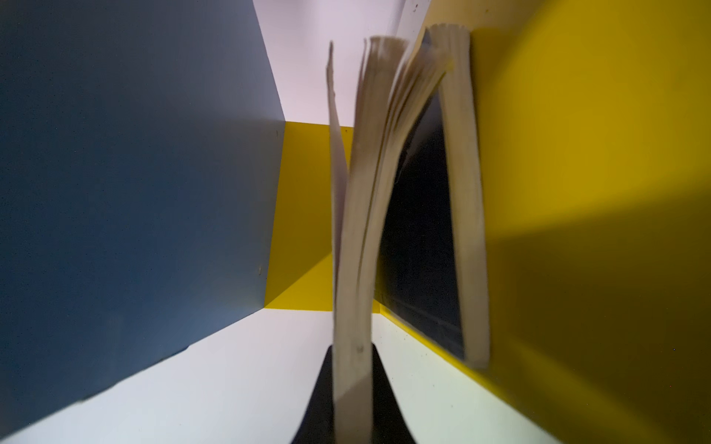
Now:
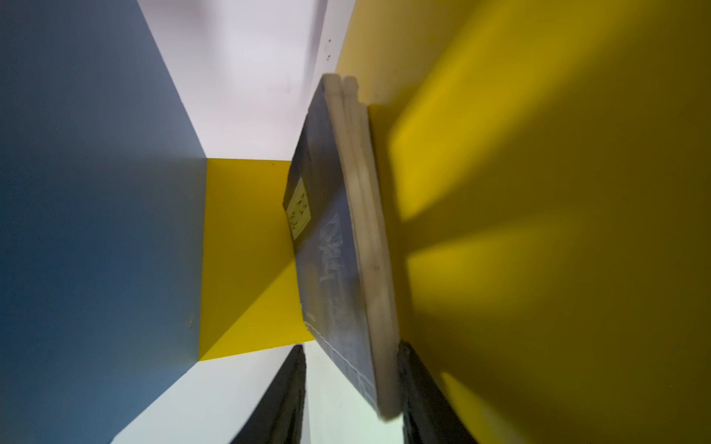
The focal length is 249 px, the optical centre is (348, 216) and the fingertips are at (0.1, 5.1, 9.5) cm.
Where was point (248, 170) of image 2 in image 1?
[321, 135]
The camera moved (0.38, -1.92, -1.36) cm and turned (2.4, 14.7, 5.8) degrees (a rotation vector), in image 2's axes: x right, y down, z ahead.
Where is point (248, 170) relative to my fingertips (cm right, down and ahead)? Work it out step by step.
In image 1: (321, 135)
Lens distortion: small, but non-square pixels can throw off triangulation
Depth: about 29.9 cm
Right of the camera: about -12.0 cm
Down from the camera: about -5.2 cm
From the fingertips = (right, down, depth) - fingertips = (-12.0, -5.2, 29.9) - (0.1, 5.1, 9.5) = (-12.1, -10.3, 20.4) cm
Between the fingers? no
